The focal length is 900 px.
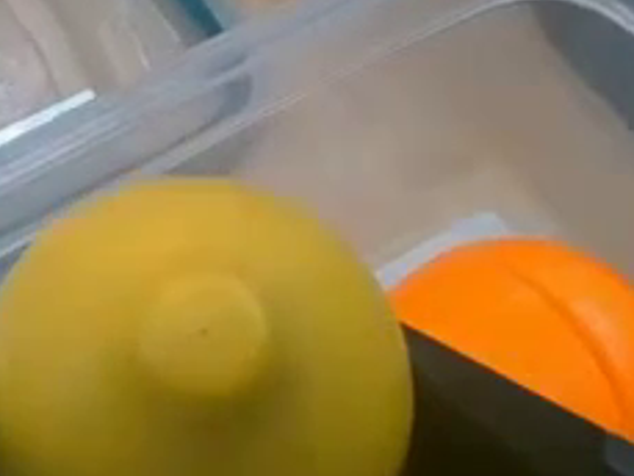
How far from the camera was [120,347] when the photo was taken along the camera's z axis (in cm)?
7.7

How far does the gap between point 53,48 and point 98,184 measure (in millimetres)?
91

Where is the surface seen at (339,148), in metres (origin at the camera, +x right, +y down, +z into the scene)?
(0.004, -0.022, 0.224)

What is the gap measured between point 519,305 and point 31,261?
91mm

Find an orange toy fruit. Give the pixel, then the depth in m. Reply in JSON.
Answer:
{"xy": [549, 333], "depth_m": 0.154}

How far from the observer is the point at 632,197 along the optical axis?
223 millimetres

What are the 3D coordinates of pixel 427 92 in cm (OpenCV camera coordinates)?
(2.6, -3.6, 23.3)

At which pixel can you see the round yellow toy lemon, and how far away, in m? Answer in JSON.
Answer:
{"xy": [186, 397], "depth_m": 0.076}

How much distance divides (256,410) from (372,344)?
0.01 m

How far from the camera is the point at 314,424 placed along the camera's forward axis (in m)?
0.08

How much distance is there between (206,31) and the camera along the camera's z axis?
0.23 m

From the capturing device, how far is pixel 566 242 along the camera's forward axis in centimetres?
21.7

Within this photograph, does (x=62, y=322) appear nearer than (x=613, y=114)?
Yes

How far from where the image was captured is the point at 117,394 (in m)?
0.08

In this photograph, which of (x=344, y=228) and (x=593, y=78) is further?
(x=593, y=78)

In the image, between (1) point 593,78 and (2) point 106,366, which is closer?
(2) point 106,366

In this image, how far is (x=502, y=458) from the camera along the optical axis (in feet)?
0.26

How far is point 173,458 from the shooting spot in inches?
3.05

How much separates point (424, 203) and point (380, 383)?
13.4cm
